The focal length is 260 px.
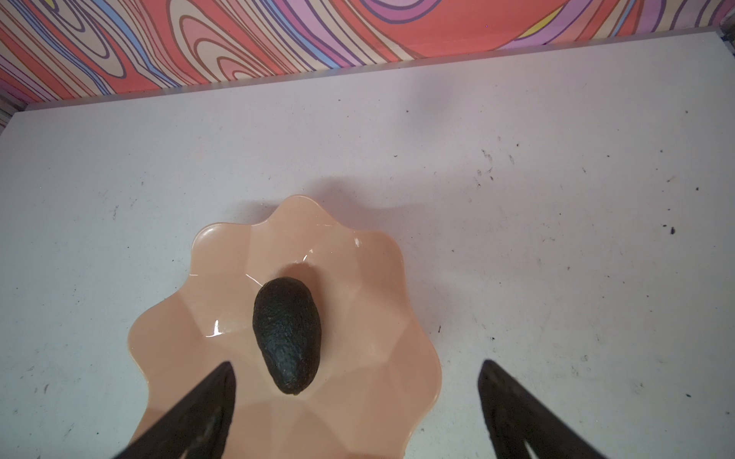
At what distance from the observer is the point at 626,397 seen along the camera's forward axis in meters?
0.213

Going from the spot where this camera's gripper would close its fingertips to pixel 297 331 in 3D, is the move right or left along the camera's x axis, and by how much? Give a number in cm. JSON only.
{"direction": "left", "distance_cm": 4.8}

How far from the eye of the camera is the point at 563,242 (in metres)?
0.264

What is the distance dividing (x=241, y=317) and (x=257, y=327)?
0.201 ft

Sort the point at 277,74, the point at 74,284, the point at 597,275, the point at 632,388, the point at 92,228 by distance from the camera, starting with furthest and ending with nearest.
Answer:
the point at 277,74, the point at 92,228, the point at 74,284, the point at 597,275, the point at 632,388

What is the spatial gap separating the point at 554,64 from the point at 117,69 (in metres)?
0.692

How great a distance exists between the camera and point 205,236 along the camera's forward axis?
0.252 metres

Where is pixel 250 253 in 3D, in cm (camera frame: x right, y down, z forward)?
(-10.8, 2.5, 26.9)

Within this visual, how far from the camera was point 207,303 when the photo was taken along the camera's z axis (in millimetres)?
260

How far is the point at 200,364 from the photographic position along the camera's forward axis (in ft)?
0.817

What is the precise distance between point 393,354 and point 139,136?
0.490 m

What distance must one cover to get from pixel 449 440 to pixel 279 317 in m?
0.176

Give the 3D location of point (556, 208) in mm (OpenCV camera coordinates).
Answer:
(218, -20, 277)

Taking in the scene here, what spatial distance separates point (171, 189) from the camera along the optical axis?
36.5cm

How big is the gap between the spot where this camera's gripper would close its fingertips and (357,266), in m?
0.155

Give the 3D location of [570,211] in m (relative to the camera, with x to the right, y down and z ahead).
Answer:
(0.231, -0.016, 0.274)

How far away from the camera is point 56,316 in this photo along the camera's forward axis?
318mm

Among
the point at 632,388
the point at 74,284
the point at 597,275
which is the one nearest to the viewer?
the point at 632,388

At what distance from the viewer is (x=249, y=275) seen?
276 mm

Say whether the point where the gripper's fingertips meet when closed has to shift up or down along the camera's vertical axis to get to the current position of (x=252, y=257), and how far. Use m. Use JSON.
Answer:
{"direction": "up", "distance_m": 0.021}

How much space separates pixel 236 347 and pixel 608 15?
61.1cm

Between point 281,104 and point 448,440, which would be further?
point 281,104

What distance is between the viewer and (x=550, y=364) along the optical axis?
0.228 m

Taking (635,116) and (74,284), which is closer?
(635,116)

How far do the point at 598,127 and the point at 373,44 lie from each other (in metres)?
0.317

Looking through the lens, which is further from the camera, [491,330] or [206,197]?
[206,197]

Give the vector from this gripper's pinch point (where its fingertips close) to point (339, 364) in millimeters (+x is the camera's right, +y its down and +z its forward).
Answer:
(-13, 72, 151)
